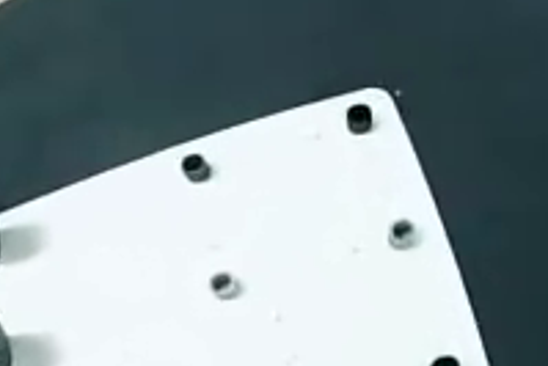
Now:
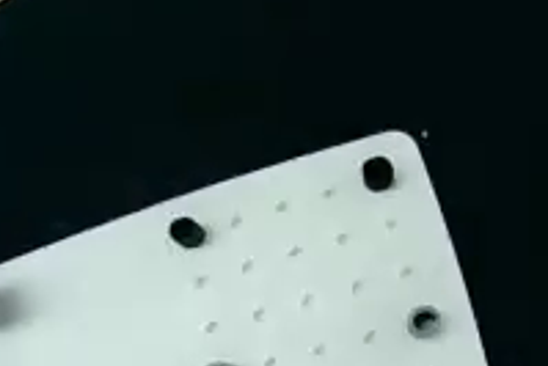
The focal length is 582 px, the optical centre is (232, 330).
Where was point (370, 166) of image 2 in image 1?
[352, 112]
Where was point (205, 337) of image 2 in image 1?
[210, 254]
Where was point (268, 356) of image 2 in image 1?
[266, 268]
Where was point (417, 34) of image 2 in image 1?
[391, 14]
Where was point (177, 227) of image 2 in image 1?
[188, 162]
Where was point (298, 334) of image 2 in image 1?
[293, 248]
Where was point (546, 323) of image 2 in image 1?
[509, 239]
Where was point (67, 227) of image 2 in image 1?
[85, 172]
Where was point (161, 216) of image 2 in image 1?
[170, 157]
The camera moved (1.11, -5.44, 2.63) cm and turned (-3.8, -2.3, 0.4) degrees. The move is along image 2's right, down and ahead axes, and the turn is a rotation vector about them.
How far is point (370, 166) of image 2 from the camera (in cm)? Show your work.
In image 1: (352, 112)
Lens distortion: too large to triangulate
Depth ≈ 21.2 cm
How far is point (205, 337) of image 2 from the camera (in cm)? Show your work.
In image 1: (210, 254)
Lens distortion: small
Without the rotation = (210, 254) rotated by (3.8, 2.3, -0.4) degrees = (233, 214)
Disparity in y = 214 - 337 = -123 px
Pixels from centre = 214 - 330 = -116 px
Depth = (focal length * move down - pixels from centre * move ahead) / disparity = (582 * (-5.44) - (-116) * 2.63) / (-123) = (-3166.08 - (-305.08)) / (-123) = -2861 / (-123) = 23.3 cm
